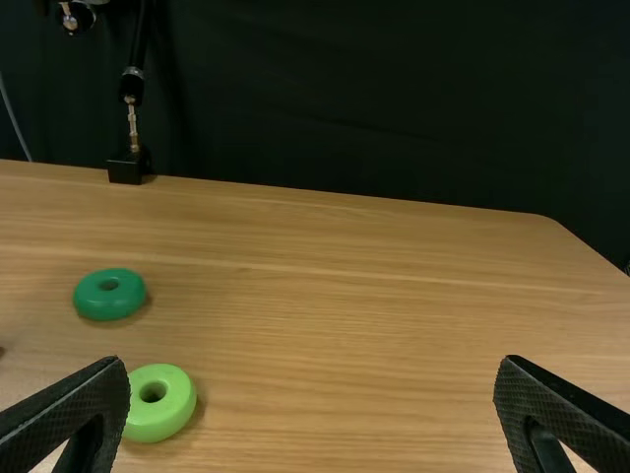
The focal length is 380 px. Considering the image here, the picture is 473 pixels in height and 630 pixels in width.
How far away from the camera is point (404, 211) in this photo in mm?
605

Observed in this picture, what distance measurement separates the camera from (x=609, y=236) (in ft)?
2.488

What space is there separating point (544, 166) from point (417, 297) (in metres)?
0.468

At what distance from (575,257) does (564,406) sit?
1.890 ft

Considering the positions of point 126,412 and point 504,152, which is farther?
point 504,152

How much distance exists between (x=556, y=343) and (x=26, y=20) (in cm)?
83.5

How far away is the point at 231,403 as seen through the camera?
270 mm

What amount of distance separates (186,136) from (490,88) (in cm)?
53.2

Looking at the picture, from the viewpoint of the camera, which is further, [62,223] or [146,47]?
[146,47]

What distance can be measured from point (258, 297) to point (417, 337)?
156 mm

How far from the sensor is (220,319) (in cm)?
34.3

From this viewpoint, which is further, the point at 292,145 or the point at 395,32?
the point at 292,145

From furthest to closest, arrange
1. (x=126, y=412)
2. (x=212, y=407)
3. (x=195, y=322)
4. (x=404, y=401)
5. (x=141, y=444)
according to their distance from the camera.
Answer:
(x=195, y=322) → (x=404, y=401) → (x=212, y=407) → (x=141, y=444) → (x=126, y=412)

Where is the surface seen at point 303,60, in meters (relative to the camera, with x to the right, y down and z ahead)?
(-0.009, -0.292, 0.625)

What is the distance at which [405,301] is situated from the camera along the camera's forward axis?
40.0cm

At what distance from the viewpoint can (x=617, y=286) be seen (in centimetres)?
48.6

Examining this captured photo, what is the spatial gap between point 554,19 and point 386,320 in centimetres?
56.3

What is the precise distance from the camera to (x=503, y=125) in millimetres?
663

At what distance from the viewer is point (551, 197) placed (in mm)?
722

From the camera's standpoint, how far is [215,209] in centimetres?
52.7

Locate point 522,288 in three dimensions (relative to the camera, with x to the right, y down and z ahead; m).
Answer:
(0.254, 0.060, 0.451)

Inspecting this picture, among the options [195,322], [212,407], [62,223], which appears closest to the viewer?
[212,407]

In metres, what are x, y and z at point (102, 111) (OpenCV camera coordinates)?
(-0.351, -0.215, 0.646)
